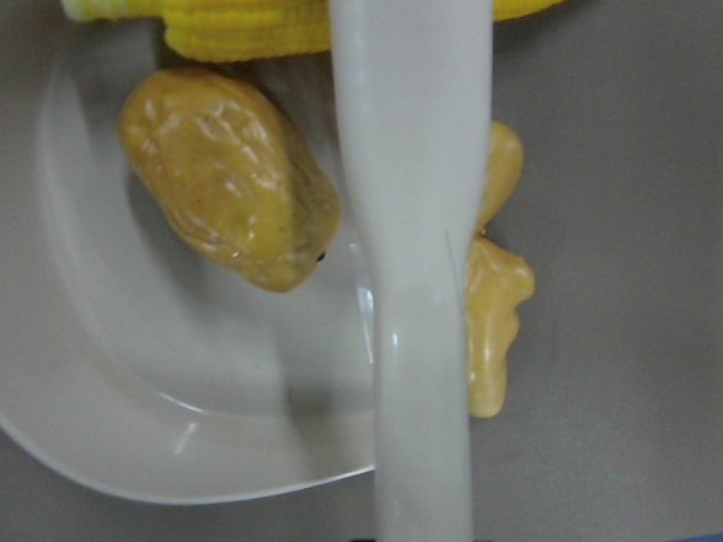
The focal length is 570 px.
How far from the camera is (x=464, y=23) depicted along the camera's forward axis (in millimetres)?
125

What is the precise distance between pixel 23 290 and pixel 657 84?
290mm

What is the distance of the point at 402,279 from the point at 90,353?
19.4cm

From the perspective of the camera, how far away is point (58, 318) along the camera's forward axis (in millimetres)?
258

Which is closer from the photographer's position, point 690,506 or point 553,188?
point 553,188

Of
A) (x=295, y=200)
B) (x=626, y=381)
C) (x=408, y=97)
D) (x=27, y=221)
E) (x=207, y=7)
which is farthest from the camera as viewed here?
(x=626, y=381)

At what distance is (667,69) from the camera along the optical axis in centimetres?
24.6

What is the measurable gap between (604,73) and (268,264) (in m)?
0.17

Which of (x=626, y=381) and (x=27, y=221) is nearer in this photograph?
(x=27, y=221)

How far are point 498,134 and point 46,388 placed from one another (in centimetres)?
21.7

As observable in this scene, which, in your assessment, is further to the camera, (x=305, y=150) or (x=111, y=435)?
(x=111, y=435)

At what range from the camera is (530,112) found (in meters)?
0.25

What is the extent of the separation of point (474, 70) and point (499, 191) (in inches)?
4.42

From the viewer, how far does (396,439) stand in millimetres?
126

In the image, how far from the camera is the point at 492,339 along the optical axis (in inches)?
9.74

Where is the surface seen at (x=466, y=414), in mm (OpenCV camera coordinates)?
(24, 33, 129)

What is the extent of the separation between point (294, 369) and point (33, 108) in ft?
0.52

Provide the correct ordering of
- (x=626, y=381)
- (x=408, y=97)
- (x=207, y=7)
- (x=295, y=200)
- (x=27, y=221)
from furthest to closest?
(x=626, y=381)
(x=27, y=221)
(x=295, y=200)
(x=207, y=7)
(x=408, y=97)

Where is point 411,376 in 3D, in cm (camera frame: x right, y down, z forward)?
(1.1, 2.3, 12.5)

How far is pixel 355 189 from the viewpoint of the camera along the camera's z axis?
0.13 metres

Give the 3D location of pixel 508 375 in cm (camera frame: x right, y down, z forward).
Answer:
(7.2, 5.1, 27.7)

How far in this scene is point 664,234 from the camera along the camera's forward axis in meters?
0.26

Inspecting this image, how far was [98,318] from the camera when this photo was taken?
0.858 feet
